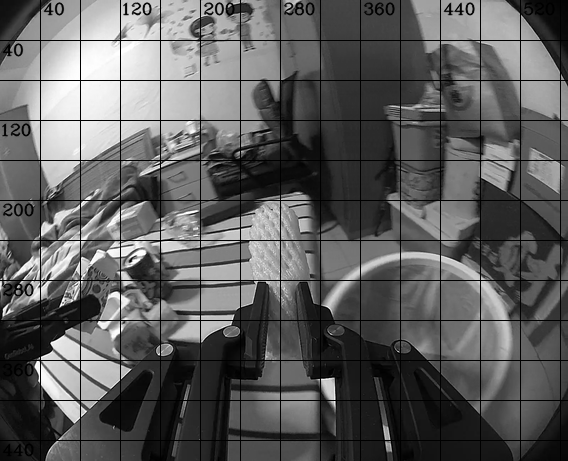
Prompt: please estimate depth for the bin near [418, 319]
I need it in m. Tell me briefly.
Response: 0.284 meters.

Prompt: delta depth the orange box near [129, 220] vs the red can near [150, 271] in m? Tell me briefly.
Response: 0.205 meters, approximately.

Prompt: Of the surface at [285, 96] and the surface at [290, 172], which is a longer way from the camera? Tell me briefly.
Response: the surface at [290, 172]

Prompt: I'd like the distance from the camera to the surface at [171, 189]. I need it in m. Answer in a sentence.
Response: The depth is 1.101 meters.

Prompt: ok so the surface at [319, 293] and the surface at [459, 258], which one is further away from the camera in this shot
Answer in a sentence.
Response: It's the surface at [459, 258].

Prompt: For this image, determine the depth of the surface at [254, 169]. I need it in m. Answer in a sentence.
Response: It's roughly 0.931 meters from the lens.

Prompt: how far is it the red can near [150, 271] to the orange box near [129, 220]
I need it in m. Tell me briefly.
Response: roughly 0.307 meters

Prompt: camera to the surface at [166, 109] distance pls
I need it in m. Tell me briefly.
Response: 1.234 meters, roughly.

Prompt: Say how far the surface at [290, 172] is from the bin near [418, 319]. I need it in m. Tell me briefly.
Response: Close to 0.815 meters.

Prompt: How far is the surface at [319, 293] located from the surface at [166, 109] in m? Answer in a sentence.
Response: That's roughly 1.622 meters.

